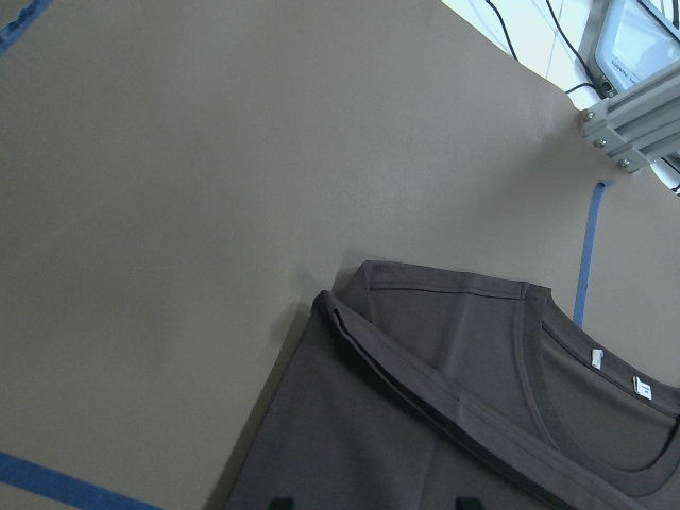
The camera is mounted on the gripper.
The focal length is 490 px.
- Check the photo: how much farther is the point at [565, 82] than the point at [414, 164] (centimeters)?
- 28.8 centimetres
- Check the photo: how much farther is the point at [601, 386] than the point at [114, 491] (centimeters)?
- 15.4 centimetres
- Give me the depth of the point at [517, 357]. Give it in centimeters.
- 33.5 centimetres
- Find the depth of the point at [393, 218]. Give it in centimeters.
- 31.9 centimetres
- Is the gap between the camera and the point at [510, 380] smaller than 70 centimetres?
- yes
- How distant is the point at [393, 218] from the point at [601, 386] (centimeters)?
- 20.5 centimetres
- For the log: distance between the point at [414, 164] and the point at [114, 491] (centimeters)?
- 25.5 centimetres
